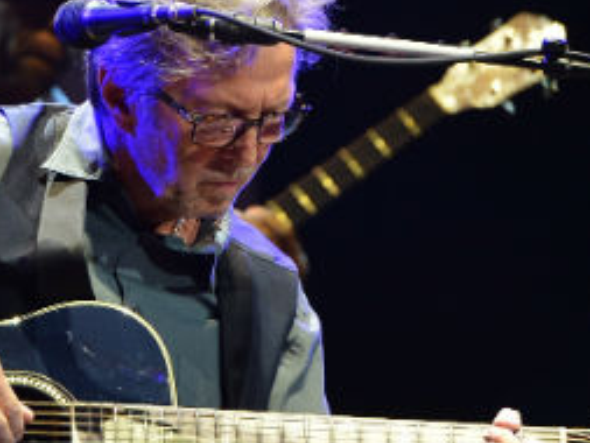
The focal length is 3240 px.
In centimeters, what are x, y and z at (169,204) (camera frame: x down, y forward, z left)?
(-3, 545, 21)

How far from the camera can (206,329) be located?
18.2ft

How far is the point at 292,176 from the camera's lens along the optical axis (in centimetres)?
939

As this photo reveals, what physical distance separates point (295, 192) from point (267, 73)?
3541mm

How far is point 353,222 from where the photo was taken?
939 centimetres

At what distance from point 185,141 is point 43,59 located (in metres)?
3.75

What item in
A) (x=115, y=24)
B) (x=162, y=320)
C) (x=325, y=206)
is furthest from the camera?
(x=325, y=206)

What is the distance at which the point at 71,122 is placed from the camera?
18.1 ft

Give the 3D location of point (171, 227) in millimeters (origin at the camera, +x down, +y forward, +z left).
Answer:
(10, 5547, 212)

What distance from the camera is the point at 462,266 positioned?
9244 millimetres

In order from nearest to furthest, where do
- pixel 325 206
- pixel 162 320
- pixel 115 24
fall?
pixel 115 24, pixel 162 320, pixel 325 206

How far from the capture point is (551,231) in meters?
9.12

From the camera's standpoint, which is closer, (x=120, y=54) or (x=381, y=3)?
(x=120, y=54)

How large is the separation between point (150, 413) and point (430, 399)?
13.9ft

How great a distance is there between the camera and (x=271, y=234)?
28.2 ft

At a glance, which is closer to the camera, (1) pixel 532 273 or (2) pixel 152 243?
(2) pixel 152 243

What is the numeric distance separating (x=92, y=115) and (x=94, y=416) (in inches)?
29.5

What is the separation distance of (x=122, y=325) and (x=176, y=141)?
351mm

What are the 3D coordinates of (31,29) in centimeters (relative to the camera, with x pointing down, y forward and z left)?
(-53, 888, 72)

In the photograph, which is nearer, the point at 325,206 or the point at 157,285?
the point at 157,285

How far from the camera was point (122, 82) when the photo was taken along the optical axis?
530 centimetres

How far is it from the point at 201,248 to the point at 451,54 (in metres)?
1.11

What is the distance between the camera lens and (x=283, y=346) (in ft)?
18.6
